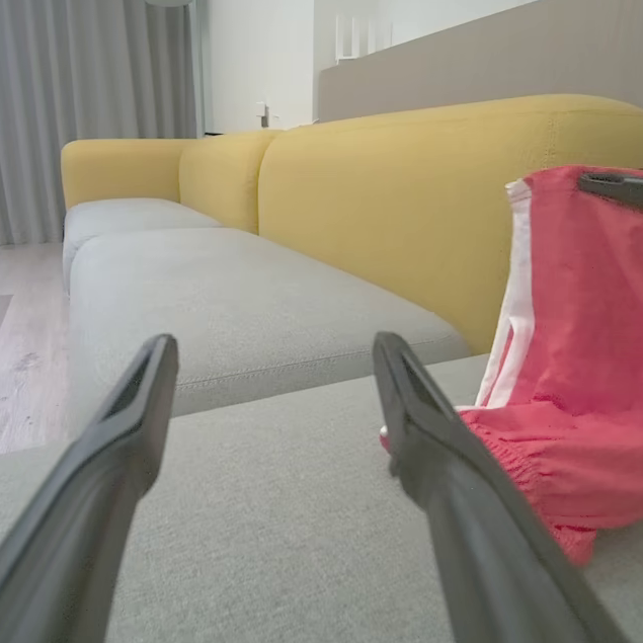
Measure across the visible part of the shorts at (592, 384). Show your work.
Actual size ≈ 21.9 cm
Opposite edges: (562, 166), (612, 528)
Size in the image = √((612 - 562)² + (528 - 166)²) = 365 px
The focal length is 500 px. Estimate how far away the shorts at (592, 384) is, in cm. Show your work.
Depth = focal length · actual size / size in the image = 500 · 21.9 / 365 = 30.0 cm
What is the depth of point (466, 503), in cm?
6.8
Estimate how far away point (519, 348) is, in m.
0.339
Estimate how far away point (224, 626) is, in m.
0.220
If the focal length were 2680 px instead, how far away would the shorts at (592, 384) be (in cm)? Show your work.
Depth = focal length · actual size / size in the image = 2680 · 21.9 / 365 = 160.8 cm
